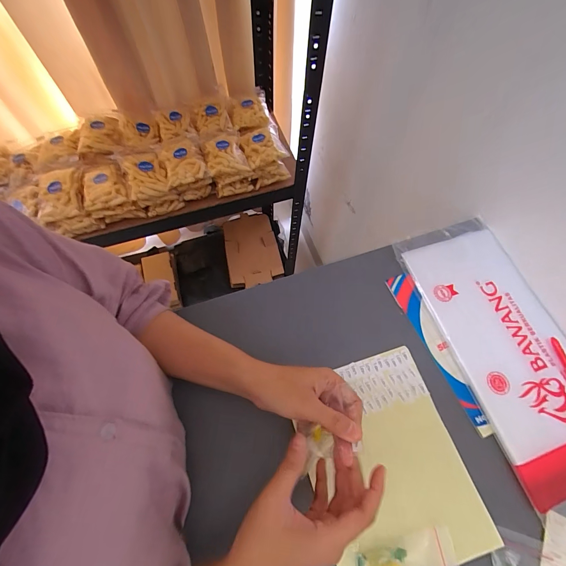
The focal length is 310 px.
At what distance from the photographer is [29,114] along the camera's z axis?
733 millimetres

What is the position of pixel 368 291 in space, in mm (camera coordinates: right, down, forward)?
(113, 11, 406)

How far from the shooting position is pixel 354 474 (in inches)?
10.39

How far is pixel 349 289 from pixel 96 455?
312mm

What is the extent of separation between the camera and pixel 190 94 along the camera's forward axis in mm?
787

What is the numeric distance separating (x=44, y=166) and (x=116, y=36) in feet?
1.05

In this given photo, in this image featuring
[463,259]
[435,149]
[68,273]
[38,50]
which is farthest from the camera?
[435,149]

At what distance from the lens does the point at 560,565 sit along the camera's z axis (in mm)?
302

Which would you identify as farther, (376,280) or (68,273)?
(376,280)

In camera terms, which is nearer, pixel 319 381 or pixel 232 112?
pixel 319 381

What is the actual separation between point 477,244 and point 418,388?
0.23 metres

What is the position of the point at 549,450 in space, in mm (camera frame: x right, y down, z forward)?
(292, 183, 335)

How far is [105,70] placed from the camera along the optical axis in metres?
0.69

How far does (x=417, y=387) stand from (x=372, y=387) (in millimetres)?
55

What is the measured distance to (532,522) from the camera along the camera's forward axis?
313 millimetres

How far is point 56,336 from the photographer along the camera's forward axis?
20.5 centimetres

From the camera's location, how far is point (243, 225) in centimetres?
134.0

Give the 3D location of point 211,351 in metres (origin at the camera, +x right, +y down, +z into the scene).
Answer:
(-0.072, 0.068, 0.306)

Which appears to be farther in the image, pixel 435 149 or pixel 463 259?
pixel 435 149

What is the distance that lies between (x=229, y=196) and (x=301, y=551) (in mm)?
653

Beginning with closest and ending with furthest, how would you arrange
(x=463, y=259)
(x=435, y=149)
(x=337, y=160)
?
(x=463, y=259) < (x=435, y=149) < (x=337, y=160)

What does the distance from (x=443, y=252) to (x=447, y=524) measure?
317 mm

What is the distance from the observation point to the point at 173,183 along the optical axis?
25.09 inches
